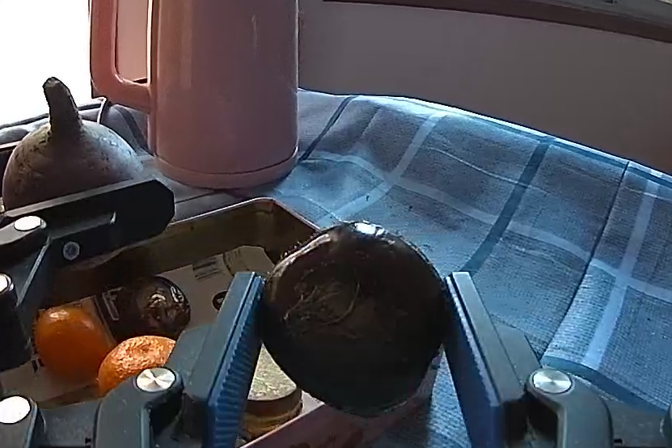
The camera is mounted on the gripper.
<question>If this photo were mirrored left-to-right, would the dark fruit near 353,312 then appear to the right of the orange near 70,341?</question>
<answer>No</answer>
<question>Would it be incorrect to say the dark fruit near 353,312 sits farther from the lens than the orange near 70,341?</question>
<answer>Yes</answer>
<question>Does the orange near 70,341 fall short of being as close to the camera as the dark fruit near 353,312?</question>
<answer>Yes</answer>
<question>Suppose a caption reads 'the orange near 70,341 appears on the right side of the dark fruit near 353,312'. Is the caption correct?</question>
<answer>No</answer>
